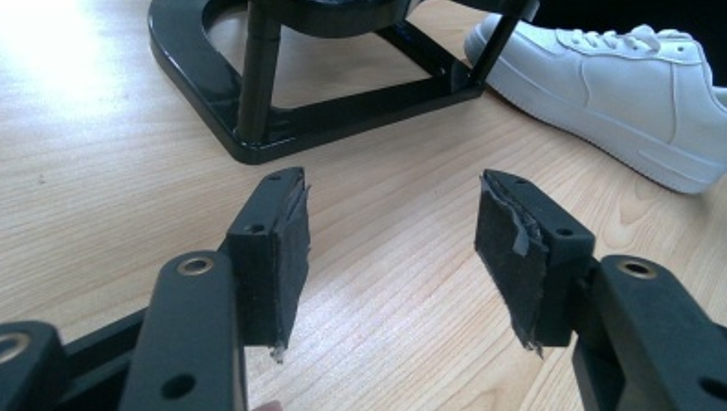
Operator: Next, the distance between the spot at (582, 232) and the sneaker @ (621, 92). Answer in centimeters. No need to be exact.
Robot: Around 37 cm, point to point.
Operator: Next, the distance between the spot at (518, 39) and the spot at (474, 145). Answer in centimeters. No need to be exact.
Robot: Around 13 cm, point to point.
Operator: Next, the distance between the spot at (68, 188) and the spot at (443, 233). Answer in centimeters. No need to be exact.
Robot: Around 20 cm, point to point.
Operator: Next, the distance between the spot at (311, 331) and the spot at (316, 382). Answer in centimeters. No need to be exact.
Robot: Around 2 cm, point to point.
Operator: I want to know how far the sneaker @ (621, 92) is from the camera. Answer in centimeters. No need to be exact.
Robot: I'd say 37 cm.
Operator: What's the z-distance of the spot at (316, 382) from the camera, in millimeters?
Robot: Roughly 166 mm.
